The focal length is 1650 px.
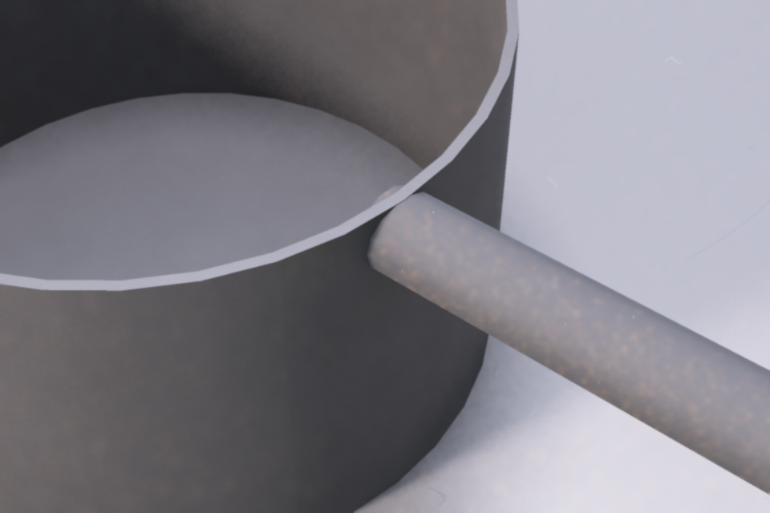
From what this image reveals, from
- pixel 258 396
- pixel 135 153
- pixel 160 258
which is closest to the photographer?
pixel 258 396

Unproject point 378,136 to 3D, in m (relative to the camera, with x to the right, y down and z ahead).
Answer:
(-0.002, -0.041, 0.561)

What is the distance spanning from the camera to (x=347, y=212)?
536 millimetres

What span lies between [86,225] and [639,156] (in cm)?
18.6

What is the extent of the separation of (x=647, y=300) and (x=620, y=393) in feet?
0.592

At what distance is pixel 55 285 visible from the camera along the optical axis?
0.365m

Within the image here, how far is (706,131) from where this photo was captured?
22.34 inches

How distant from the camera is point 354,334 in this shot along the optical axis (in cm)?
40.4

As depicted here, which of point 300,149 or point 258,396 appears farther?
point 300,149

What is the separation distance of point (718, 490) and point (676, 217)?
0.355ft

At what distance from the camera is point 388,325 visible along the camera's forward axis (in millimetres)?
412

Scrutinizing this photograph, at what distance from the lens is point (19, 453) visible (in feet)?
1.368

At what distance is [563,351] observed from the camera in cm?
34.6

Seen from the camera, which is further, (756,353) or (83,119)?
(83,119)

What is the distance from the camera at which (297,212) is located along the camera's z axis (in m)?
0.537

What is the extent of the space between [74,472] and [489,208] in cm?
12.7

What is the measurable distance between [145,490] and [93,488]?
0.013m

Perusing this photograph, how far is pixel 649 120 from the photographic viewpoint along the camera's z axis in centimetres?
57.1

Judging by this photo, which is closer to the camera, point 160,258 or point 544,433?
point 544,433

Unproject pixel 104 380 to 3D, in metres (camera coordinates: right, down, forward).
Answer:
(-0.066, 0.029, 0.388)

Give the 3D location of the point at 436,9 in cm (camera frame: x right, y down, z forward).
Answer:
(1.6, -7.5, 49.9)

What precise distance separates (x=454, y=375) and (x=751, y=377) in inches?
5.96

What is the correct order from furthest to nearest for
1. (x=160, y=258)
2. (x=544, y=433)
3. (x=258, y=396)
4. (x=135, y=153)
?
(x=135, y=153), (x=160, y=258), (x=544, y=433), (x=258, y=396)
